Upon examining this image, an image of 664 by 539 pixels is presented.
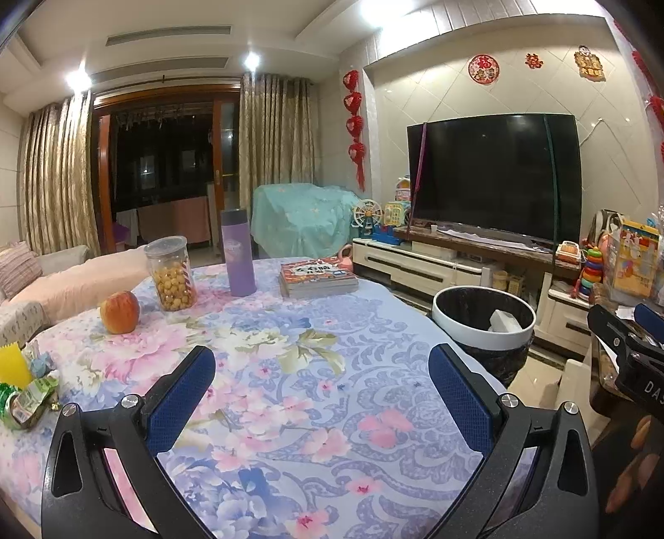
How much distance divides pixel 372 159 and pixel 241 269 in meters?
1.995

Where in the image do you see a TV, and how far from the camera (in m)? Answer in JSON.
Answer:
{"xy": [496, 177], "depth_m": 1.208}

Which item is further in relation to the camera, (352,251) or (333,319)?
(352,251)

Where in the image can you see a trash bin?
[483,328]

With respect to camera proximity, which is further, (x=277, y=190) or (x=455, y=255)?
(x=277, y=190)

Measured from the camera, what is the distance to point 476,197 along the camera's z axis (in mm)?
1358

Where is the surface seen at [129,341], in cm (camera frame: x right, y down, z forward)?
(-36.2, 12.8, 34.5)

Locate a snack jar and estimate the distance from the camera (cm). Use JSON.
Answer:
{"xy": [171, 274], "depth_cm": 46.9}

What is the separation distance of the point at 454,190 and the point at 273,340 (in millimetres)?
1533

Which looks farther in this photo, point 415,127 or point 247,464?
point 415,127

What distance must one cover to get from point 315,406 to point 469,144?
163.5cm

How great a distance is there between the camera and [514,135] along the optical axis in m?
1.027

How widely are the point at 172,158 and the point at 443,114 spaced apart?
10.905 feet

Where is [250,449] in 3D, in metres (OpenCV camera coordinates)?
(-0.075, 0.170, 0.191)

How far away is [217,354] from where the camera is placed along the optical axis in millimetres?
338

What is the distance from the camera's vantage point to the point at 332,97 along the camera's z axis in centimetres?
252.7

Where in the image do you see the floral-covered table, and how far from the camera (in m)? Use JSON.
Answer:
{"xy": [290, 374], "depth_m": 0.303}

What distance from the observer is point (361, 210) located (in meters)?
2.138

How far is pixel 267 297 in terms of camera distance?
1.793 ft

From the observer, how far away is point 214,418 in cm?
22.5

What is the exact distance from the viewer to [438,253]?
5.014 ft

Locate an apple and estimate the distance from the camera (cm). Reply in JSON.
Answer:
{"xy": [120, 311], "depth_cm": 36.1}

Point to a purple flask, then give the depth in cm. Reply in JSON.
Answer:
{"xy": [237, 253], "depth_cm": 53.7}
